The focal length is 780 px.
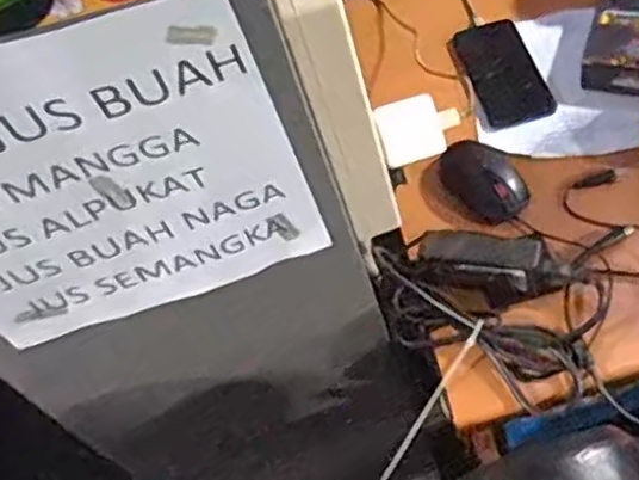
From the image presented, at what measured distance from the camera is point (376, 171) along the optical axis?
604 millimetres

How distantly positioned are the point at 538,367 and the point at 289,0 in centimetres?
35.6

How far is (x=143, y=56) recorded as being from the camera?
39.6cm

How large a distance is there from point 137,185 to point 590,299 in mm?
397

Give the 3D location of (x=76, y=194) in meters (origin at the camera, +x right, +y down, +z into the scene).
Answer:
(-0.127, -0.026, 0.461)

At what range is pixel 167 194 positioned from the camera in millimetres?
478

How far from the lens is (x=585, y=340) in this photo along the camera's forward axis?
0.65 metres

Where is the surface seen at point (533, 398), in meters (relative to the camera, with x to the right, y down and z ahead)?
(0.175, 0.130, 0.631)

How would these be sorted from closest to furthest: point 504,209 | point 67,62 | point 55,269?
point 67,62 → point 55,269 → point 504,209

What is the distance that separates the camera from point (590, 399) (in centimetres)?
61.2

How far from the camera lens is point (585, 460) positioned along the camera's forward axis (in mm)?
424

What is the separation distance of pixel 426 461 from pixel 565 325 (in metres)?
0.22

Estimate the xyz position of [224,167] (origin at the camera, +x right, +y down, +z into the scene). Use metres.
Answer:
(-0.052, -0.042, 0.470)

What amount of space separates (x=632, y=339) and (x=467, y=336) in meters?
0.14

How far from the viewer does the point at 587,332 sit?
2.134ft

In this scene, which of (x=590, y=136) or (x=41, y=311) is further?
(x=590, y=136)

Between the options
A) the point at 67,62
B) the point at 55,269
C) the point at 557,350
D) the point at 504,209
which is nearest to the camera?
the point at 67,62

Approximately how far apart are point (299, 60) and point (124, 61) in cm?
14.6

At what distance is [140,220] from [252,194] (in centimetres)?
6.5

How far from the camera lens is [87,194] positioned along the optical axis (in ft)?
1.52

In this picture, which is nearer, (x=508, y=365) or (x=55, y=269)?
(x=55, y=269)

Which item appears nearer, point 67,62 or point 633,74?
point 67,62

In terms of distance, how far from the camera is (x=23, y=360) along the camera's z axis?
618 mm
